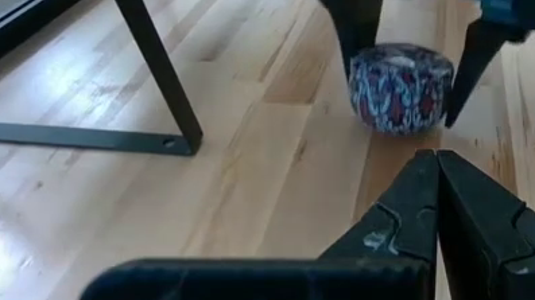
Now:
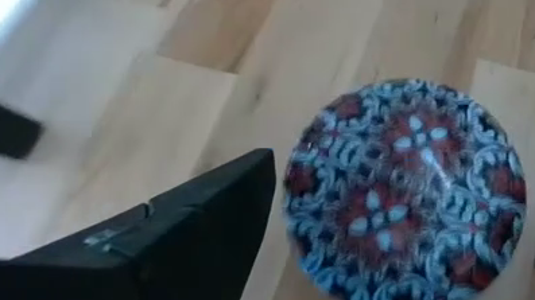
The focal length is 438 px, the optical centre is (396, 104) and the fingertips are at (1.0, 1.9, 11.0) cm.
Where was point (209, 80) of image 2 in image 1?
[296, 109]
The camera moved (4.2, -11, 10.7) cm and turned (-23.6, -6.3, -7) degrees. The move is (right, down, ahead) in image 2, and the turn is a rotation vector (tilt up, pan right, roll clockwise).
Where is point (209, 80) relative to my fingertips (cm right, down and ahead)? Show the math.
Match in image 1: (296, 109)
Lens distortion: small
With the camera's turn undone = (296, 109) rotated by (23.6, 6.3, 7) degrees = (351, -90)
Shift in y = -90 - 80 = -170 px
Pixels from centre = -90 - 104 = -194 px
Depth = (focal length * move down - pixels from centre * move ahead) / shift = (438 * (-11) - (-194) * 10.7) / (-170) = (-4818 - (-2075.8)) / (-170) = -2742.2 / (-170) = 16.1 cm
Right of the camera = (x - centre x) * depth / focal length = (209 - 396) * 16.1 / 438 = -6.9 cm
Down from the camera = (y - centre y) * depth / focal length = (80 - 104) * 16.1 / 438 = -0.9 cm
From the fingertips = (right, down, depth) - fingertips = (-6.9, -0.9, 16.1) - (1.0, 1.9, 11.0) = (-7.9, -2.8, 5.1) cm
Would the fingertips close on that exact spot? no
